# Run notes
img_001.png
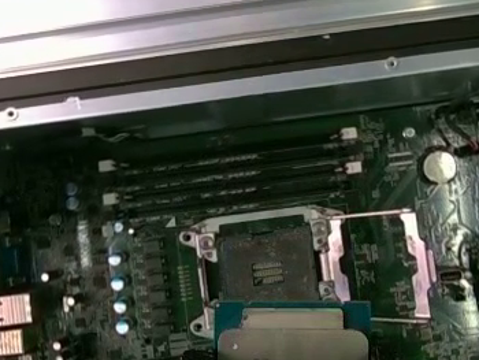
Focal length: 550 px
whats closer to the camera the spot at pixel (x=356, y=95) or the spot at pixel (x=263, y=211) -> the spot at pixel (x=356, y=95)
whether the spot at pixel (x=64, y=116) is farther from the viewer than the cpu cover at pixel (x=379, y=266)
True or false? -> false
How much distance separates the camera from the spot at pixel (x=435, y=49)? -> roughly 7.4 inches
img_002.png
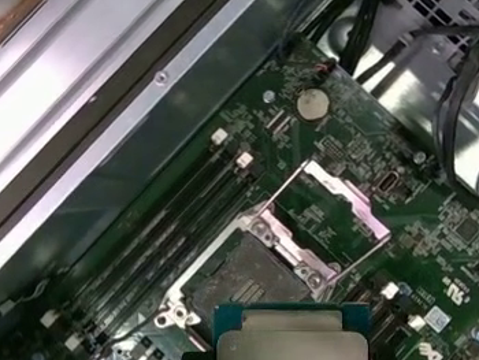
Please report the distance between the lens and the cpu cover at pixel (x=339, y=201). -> roughly 13.2 inches
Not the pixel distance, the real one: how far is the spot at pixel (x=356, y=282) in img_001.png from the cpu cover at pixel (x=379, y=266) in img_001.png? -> roughly 0.7 inches
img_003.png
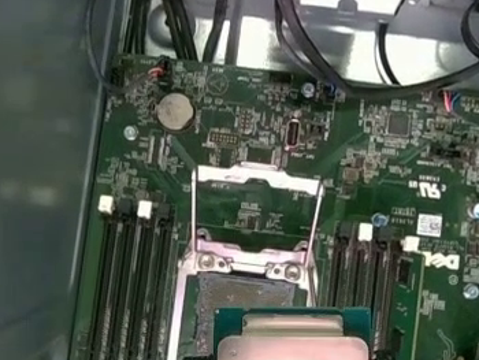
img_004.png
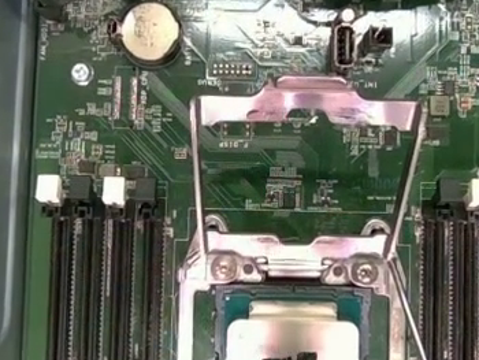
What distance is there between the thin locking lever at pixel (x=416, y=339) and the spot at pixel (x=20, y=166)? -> roughly 5.7 inches
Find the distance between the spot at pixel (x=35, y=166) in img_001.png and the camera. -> roughly 13.7 inches
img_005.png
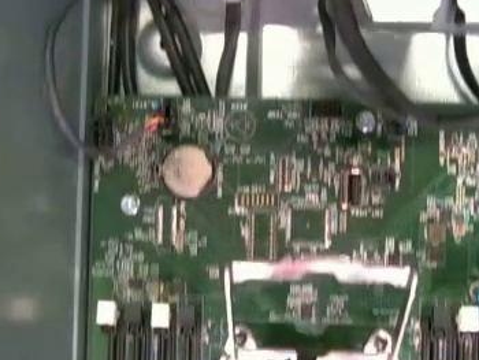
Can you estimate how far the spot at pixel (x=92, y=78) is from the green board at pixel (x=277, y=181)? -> roughly 3.4 inches
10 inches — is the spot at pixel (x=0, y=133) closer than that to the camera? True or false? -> true
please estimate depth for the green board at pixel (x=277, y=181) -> roughly 8.6 inches
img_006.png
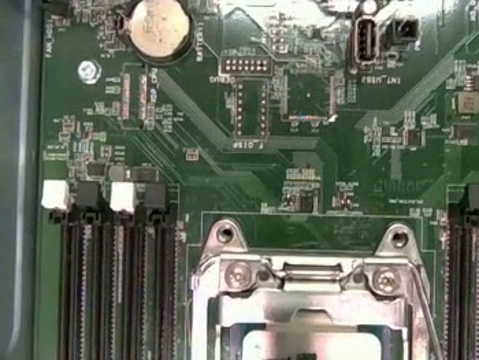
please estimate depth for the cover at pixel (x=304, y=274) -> roughly 6.7 inches
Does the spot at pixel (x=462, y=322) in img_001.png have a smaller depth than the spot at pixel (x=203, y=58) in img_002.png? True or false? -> false
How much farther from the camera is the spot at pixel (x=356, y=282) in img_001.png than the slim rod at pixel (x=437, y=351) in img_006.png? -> 6.4 inches
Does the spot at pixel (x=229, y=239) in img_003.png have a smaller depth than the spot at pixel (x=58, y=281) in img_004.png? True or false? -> false
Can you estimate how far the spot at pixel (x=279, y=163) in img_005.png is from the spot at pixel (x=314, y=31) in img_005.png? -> roughly 2.4 inches
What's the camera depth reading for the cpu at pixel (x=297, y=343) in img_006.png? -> roughly 6.6 inches
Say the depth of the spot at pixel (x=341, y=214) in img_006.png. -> roughly 6.9 inches
